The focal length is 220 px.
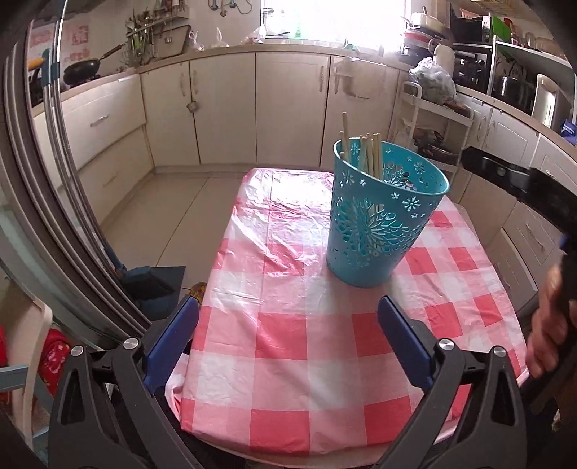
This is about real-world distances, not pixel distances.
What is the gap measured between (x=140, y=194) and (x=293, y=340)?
1.370m

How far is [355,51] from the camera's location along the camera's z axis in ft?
2.534

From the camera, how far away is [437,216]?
1.318 feet

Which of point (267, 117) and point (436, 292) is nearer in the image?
point (436, 292)

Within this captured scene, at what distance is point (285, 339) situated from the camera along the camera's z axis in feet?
0.728

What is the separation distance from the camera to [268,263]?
30.0 centimetres

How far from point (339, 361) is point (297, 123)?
114.4 cm

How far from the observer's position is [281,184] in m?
0.443

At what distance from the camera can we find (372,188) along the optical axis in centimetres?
17.8

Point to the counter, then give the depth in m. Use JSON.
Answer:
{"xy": [294, 50], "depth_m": 0.804}

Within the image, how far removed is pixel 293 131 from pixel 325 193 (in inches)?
32.99

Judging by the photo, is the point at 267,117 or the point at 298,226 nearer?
the point at 298,226

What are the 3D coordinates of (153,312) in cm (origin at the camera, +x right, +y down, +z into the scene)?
(-42.8, 25.1, 59.1)

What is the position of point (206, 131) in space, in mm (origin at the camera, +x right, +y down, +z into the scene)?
(-464, -594, 1125)

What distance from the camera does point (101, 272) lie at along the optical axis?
29.1 centimetres

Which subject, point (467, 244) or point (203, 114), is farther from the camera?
point (203, 114)

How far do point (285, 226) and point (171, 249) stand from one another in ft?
2.372

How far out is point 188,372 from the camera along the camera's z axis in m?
0.180
